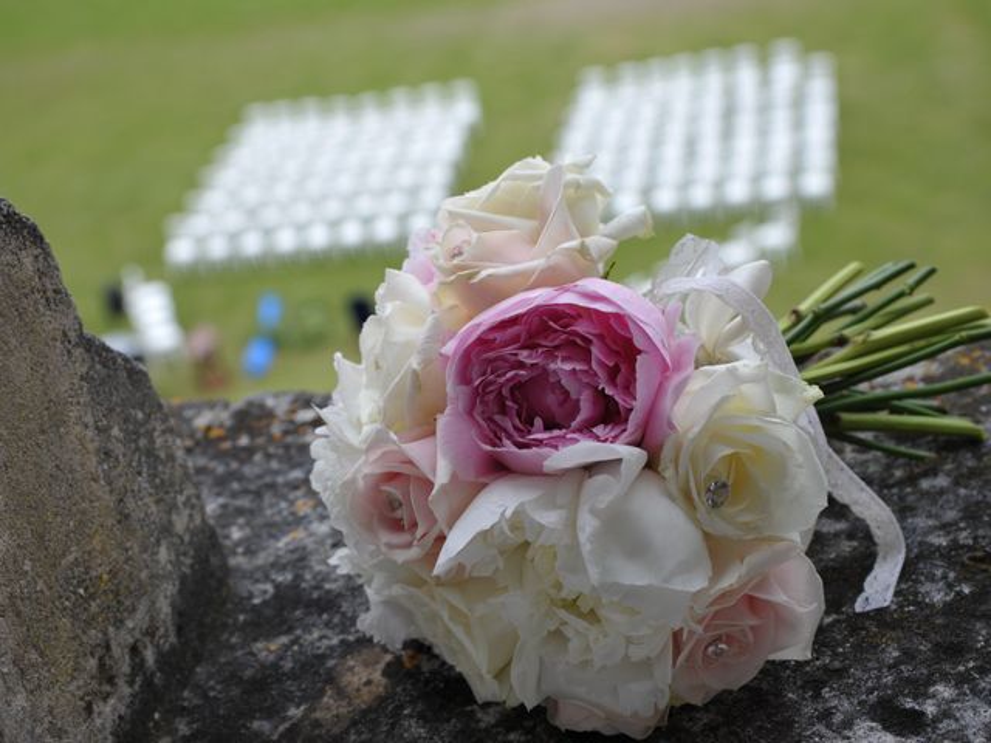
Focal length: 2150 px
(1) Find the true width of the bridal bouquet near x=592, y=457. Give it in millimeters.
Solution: 236mm
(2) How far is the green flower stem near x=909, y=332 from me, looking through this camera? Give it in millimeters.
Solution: 1041mm
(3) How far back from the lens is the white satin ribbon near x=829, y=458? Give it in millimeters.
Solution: 912mm
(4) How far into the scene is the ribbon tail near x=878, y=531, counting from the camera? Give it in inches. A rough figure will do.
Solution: 37in
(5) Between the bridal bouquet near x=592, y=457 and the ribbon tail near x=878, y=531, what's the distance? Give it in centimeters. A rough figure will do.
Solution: 18cm
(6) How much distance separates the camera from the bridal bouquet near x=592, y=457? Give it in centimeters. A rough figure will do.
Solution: 82cm
